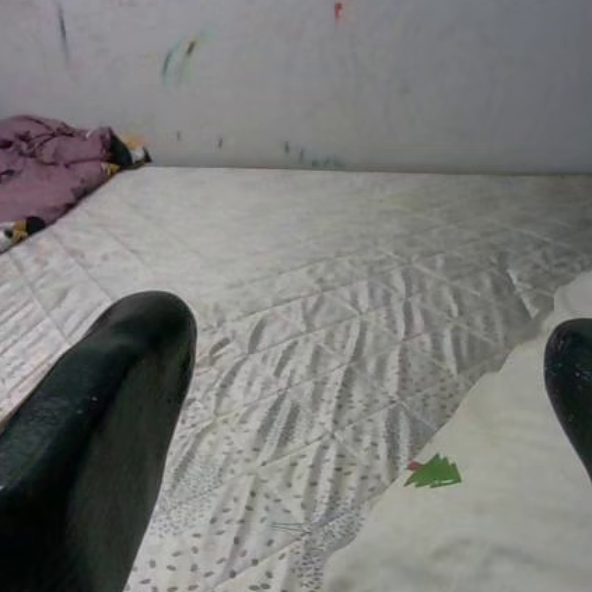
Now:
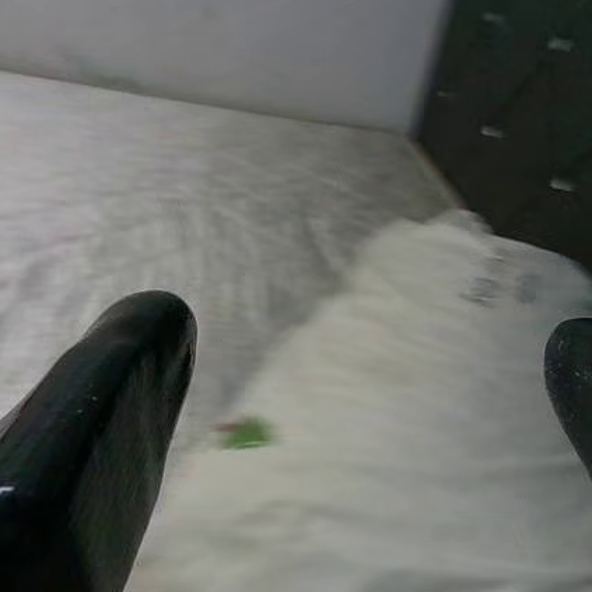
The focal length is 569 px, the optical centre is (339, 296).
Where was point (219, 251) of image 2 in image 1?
[416, 305]
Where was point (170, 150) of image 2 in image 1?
[371, 217]
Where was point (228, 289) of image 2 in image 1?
[426, 340]
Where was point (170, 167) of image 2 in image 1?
[371, 232]
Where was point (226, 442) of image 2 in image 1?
[418, 479]
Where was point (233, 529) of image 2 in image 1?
[424, 562]
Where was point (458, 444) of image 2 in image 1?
out of view
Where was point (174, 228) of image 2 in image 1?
[375, 287]
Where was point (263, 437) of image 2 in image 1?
[453, 475]
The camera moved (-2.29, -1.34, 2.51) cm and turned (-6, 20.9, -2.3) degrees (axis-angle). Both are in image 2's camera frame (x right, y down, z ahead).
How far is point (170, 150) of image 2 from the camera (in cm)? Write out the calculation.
In image 1: (371, 217)
Lens distortion: small
Corrected for the turn = (371, 217) rotated by (6, -20.9, 2.3) degrees = (161, 146)
Parallax in x = 161 - 170 = -9 px, too small to triangulate
Depth ≈ 104.8 cm
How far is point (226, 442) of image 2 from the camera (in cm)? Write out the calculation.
In image 1: (418, 479)
Lens distortion: small
Corrected for the turn = (418, 479) rotated by (6, -20.9, 2.3) degrees = (202, 416)
Parallax in y = 416 - 442 = -26 px
Pixels from centre = 416 - 296 = 120 px
Depth = (focal length × move down - pixels from centre × move ahead) / parallax = (569 × (-1.34) - 120 × 2.51) / (-26) = (-762.46 - 301.2) / (-26) = -1063.66 / (-26) = 40.9 cm
